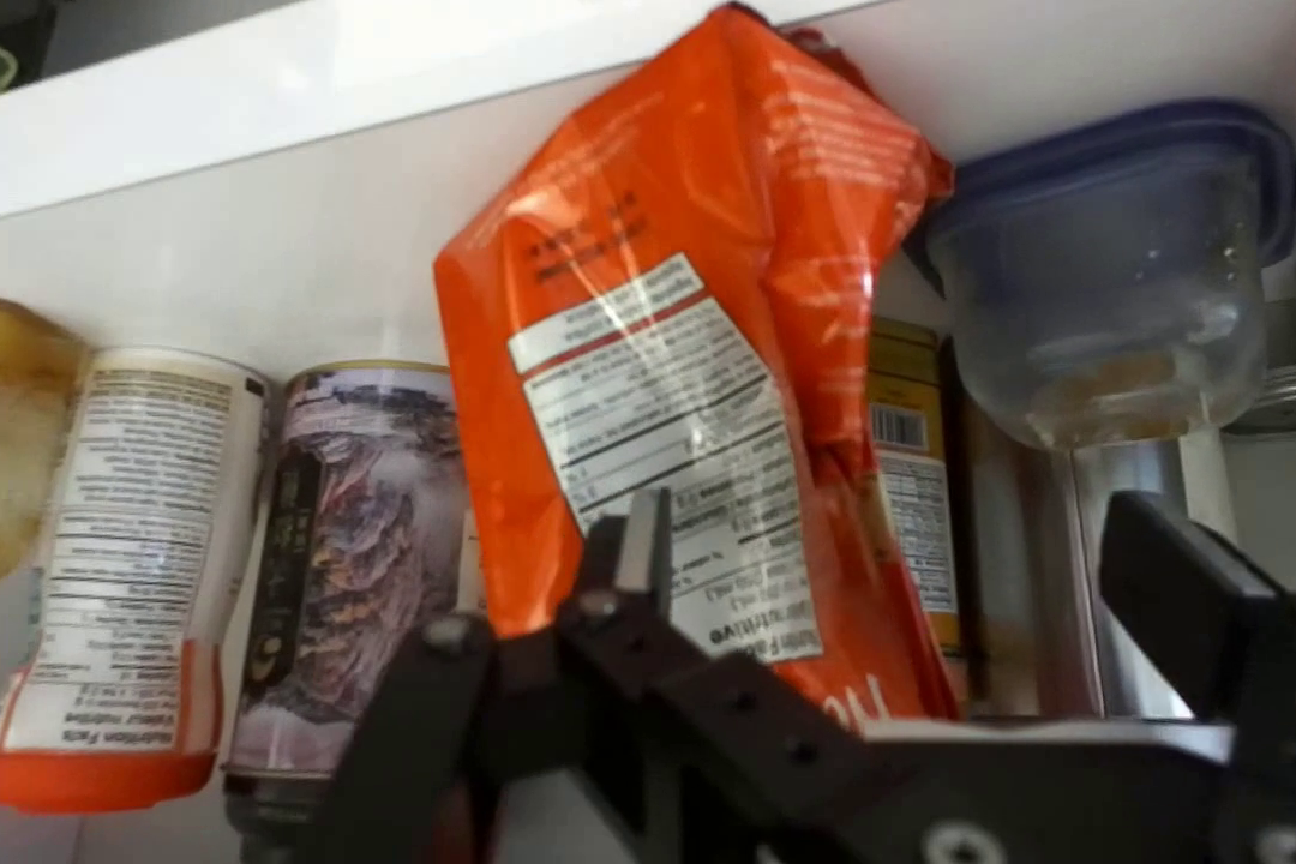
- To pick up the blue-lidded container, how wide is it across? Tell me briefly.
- Close to 77 mm.
